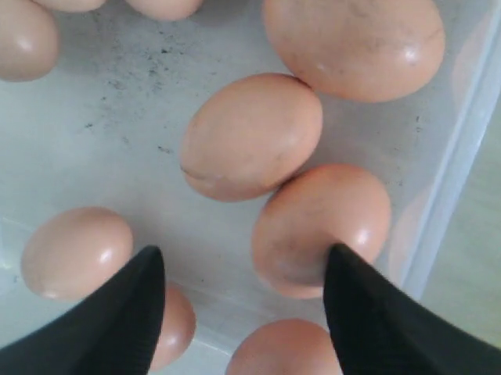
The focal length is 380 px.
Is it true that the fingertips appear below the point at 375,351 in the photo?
no

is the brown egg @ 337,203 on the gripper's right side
yes

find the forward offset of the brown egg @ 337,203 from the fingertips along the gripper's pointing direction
10 mm

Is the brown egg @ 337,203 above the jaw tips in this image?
yes

